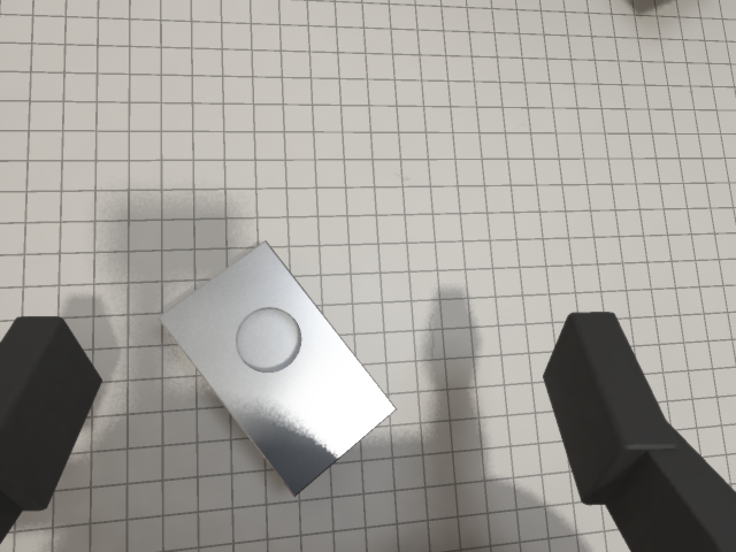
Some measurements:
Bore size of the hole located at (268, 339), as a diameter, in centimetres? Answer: 2 cm.
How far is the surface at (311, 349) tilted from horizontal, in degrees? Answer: 0°.
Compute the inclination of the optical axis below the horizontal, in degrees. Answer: 78°.
